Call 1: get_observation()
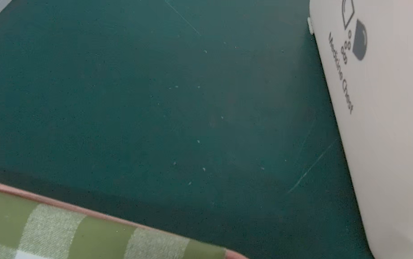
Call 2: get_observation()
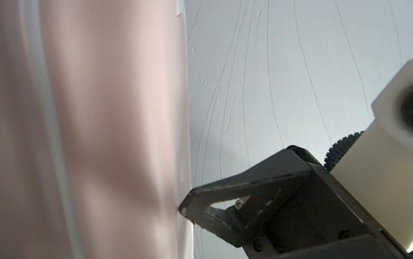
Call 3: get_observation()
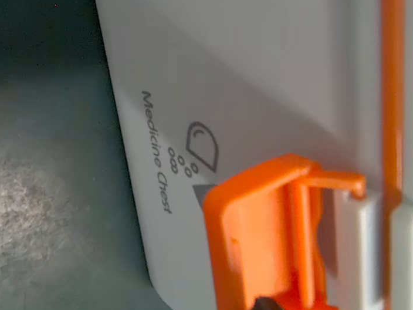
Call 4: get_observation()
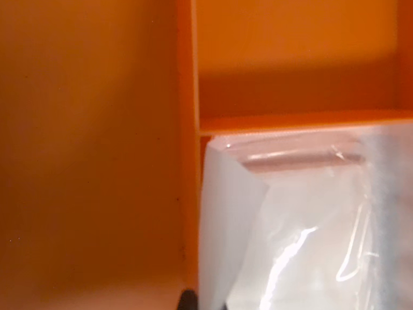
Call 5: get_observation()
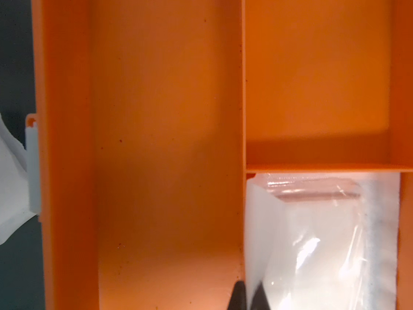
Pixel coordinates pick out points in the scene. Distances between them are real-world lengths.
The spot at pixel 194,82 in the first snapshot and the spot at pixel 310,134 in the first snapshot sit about 9 centimeters from each other.
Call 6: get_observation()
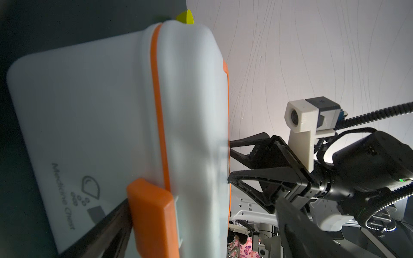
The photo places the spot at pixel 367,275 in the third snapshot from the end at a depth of 13 centimeters.
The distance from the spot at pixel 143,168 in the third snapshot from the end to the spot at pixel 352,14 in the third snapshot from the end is 8 centimeters.
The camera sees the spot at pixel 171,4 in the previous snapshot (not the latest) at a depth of 11 centimeters.
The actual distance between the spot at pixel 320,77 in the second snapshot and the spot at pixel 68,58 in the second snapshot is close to 70 centimeters.
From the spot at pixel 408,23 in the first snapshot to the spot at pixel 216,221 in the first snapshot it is 13 centimeters.
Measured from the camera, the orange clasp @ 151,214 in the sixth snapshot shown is 8 centimeters away.
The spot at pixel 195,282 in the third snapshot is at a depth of 20 centimeters.
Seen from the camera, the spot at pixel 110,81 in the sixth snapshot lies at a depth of 8 centimeters.
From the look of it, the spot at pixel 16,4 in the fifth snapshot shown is 24 centimeters from the camera.
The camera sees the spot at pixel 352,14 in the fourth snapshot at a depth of 11 centimeters.
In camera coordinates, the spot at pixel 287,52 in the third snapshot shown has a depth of 11 centimeters.
